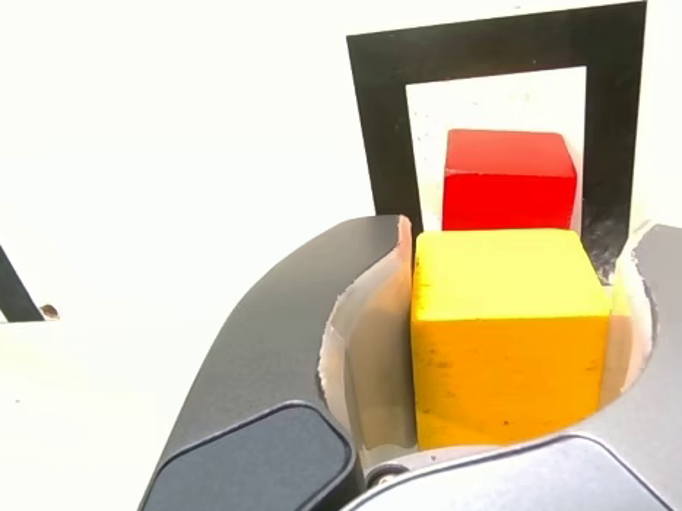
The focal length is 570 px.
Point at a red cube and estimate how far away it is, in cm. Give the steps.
Pixel: (508, 178)
Opposite edges: (444, 180), (576, 180)
Apparent size = 576 - 444 = 132 px
Physical size ≈ 3.9 cm
Depth = focal length × physical size / apparent size = 570 × 3.9 / 132 = 16.8 cm
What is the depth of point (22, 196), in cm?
23.6
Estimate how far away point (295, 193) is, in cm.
22.4
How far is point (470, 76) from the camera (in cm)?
19.5
